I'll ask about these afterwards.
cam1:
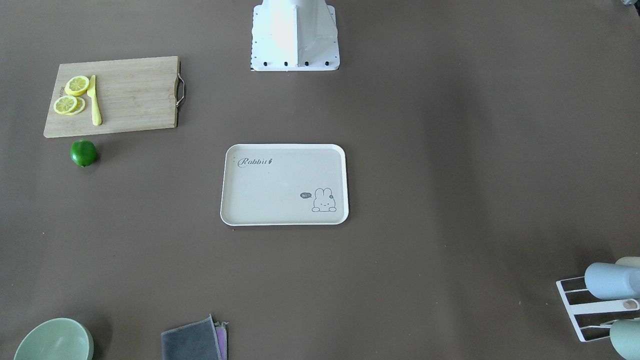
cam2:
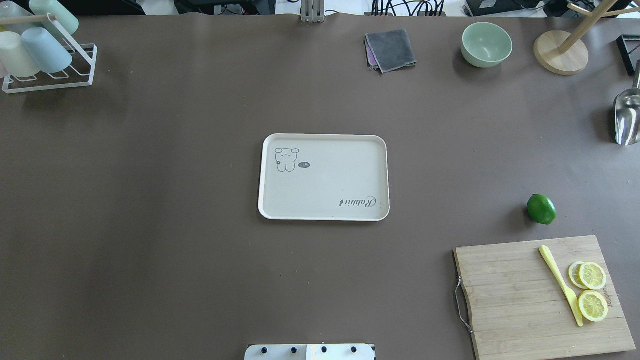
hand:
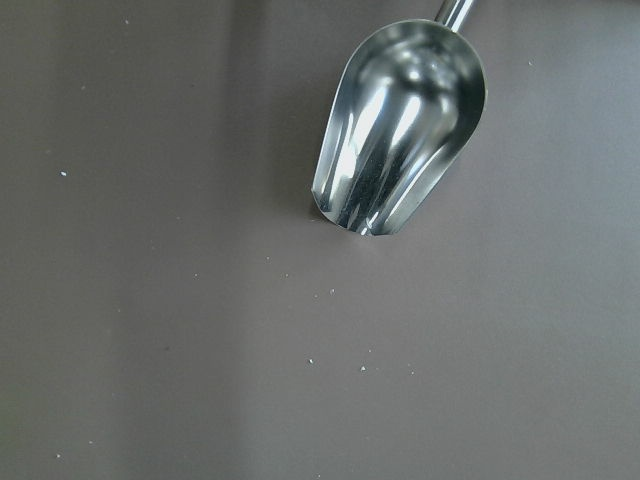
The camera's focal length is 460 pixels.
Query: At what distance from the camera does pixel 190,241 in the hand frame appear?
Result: 0.340 m
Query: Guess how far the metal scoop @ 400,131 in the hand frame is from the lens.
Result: 0.320 m
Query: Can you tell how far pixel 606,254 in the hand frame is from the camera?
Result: 0.356 m
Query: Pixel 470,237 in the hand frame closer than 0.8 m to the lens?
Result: yep
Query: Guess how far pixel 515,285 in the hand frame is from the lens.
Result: 0.353 m
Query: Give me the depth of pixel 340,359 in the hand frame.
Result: 0.347 m
